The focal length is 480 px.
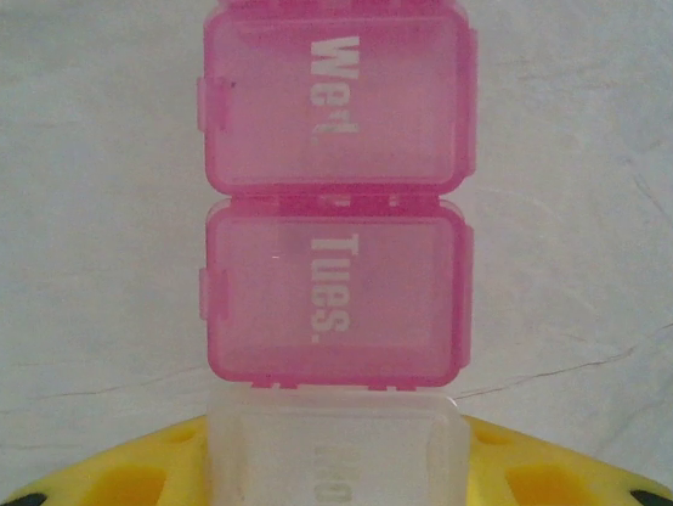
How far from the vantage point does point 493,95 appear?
0.466 ft

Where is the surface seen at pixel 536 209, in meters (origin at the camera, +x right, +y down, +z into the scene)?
(0.060, -0.013, 0.143)

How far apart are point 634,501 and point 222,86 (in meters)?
0.079

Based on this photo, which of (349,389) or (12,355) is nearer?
(349,389)

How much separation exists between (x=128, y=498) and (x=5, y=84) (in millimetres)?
123

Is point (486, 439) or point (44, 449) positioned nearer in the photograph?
point (486, 439)

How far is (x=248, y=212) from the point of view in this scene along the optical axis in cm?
7.2

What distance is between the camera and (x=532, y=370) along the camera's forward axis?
0.144m

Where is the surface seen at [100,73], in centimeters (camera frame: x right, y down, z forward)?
(-6.6, -5.0, 13.3)

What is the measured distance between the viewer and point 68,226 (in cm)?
13.3

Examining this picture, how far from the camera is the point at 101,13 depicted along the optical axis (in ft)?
0.436

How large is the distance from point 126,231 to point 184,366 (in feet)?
0.137

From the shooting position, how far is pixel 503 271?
14.3cm

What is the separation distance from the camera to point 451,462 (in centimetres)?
7.3

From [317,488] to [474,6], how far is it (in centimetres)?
13.6

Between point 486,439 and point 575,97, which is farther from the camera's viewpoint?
point 575,97

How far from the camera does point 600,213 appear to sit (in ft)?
0.475
